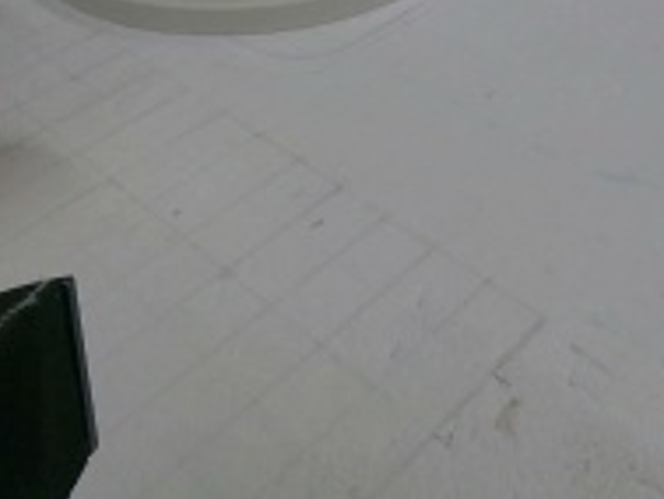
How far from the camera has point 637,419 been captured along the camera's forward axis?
0.597 ft

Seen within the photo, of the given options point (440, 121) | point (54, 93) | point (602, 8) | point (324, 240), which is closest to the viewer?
point (324, 240)

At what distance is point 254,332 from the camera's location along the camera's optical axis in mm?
206

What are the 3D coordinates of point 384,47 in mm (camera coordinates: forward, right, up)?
(297, 21, 78)

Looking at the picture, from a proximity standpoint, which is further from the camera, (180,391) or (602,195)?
(602,195)

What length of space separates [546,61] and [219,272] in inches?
5.97

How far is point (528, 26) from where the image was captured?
0.995 ft

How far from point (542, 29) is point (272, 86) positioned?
0.362 ft

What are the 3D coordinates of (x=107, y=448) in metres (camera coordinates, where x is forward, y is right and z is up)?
(0.184, -0.054, -0.048)

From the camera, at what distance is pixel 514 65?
285 millimetres

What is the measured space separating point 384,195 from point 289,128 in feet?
0.153

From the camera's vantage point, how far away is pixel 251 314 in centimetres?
21.0

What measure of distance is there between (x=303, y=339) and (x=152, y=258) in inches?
2.14

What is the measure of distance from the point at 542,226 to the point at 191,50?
6.09 inches

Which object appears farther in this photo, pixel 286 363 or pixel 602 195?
pixel 602 195

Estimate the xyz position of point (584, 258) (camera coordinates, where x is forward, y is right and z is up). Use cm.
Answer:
(21.8, 7.3, -0.3)

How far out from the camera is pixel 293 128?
265 millimetres

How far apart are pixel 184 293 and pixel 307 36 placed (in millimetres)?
134

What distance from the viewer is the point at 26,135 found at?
26.8 cm

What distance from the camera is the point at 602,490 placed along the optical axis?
170 mm

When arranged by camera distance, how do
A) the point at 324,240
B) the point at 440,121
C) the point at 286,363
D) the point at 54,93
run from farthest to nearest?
the point at 54,93 → the point at 440,121 → the point at 324,240 → the point at 286,363

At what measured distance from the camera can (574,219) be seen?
0.230m

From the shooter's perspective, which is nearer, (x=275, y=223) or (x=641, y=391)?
(x=641, y=391)
